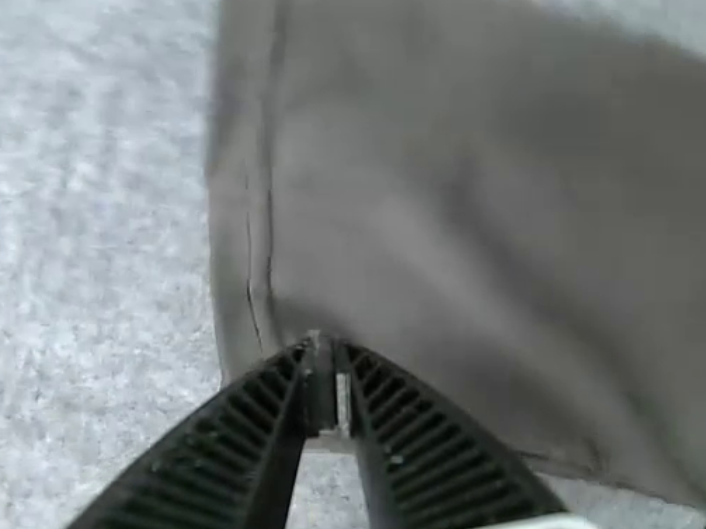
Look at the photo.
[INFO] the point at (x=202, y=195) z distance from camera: 0.198 meters
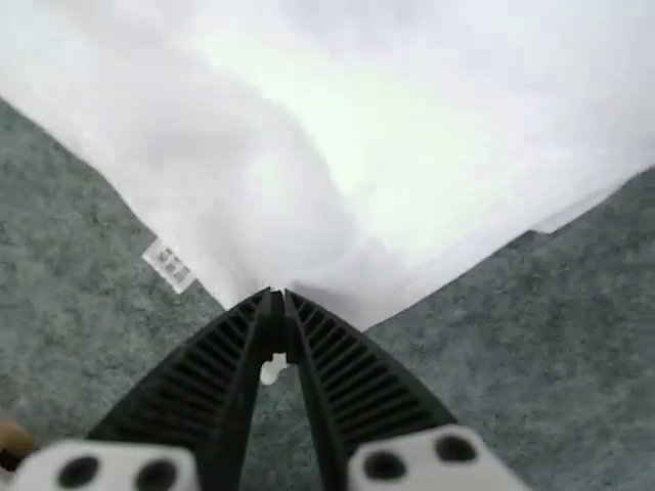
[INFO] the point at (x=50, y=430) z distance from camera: 0.218 meters
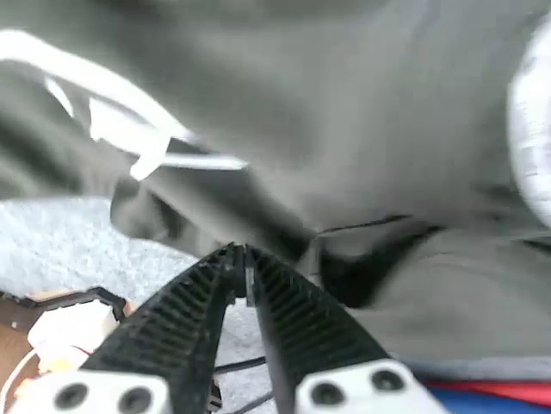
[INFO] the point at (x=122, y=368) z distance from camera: 0.081 meters
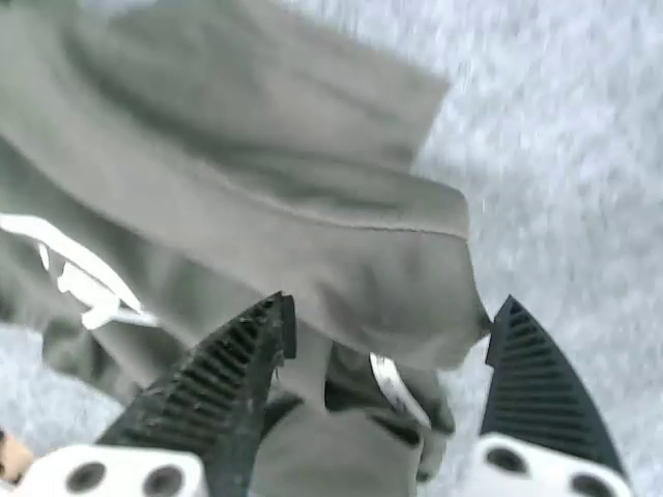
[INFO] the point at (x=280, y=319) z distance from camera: 0.121 meters
